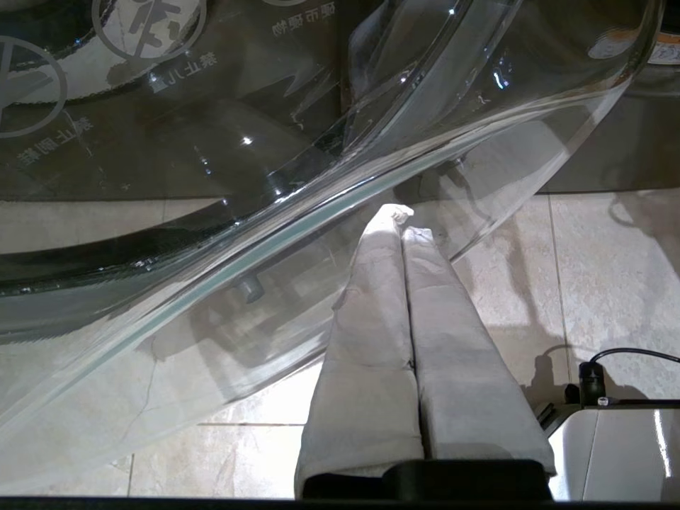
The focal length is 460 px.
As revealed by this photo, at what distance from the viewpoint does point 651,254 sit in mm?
740

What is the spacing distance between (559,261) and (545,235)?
1.91 inches

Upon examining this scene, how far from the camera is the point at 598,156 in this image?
65.2 cm

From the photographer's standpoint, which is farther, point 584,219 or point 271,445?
point 584,219

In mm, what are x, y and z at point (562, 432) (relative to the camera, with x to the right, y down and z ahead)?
(223, 178, 441)

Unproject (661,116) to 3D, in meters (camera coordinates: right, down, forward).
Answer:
(0.403, -0.173, 0.549)

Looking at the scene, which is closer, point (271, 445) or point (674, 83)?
point (674, 83)

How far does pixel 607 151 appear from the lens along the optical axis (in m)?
0.639

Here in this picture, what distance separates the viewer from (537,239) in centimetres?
75.1

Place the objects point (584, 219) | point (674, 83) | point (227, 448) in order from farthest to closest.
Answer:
point (584, 219) → point (227, 448) → point (674, 83)

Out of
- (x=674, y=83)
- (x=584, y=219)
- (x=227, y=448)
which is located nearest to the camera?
(x=674, y=83)

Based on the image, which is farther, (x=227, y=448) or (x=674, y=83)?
(x=227, y=448)

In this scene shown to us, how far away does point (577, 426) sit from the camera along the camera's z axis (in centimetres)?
44.0

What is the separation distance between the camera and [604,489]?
420 mm

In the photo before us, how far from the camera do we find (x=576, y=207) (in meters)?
0.767

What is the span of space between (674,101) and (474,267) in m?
0.346

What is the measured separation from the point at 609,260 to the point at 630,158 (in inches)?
6.88

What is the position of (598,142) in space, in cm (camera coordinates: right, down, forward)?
(35.7, -15.6, 61.0)

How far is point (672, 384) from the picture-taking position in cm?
67.6

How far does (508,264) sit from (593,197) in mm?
202

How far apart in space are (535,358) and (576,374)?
67 mm

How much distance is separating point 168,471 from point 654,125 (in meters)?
0.811

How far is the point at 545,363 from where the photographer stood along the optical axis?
2.264 ft
